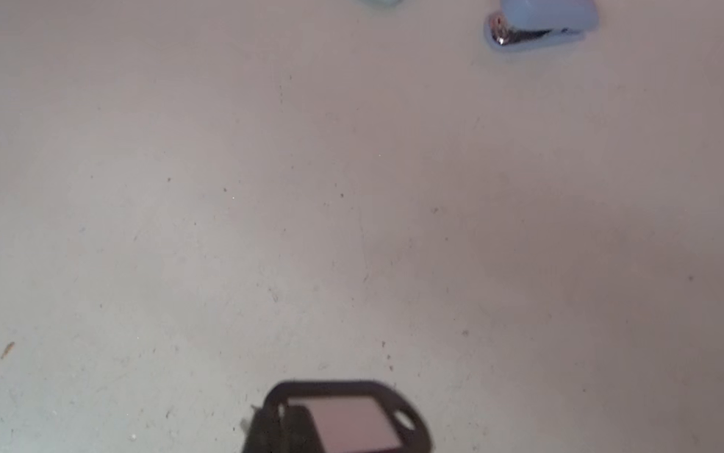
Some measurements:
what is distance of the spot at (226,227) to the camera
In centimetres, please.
28.8 cm
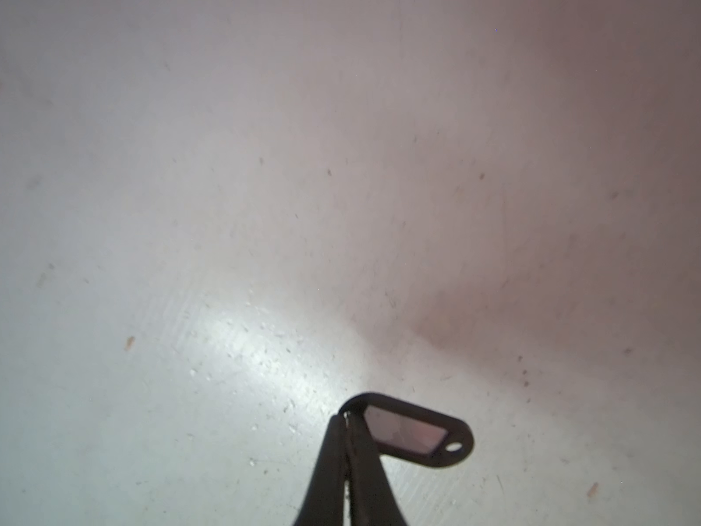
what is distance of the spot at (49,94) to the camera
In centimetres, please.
16.7 cm
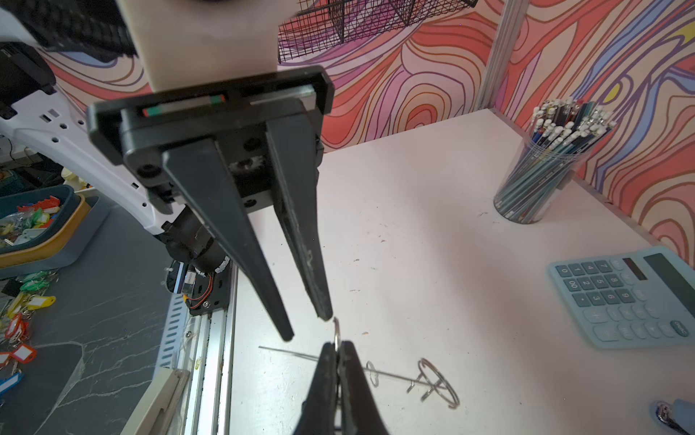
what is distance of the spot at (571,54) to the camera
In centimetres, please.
48.6 cm
